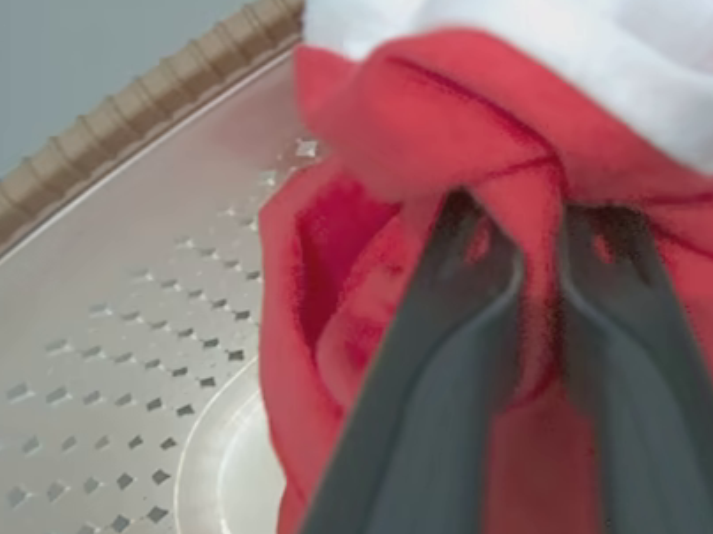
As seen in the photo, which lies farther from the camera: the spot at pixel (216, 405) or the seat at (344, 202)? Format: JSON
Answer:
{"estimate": null}
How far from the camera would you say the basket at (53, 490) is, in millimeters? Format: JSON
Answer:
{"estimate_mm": 237}
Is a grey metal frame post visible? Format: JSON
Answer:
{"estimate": false}
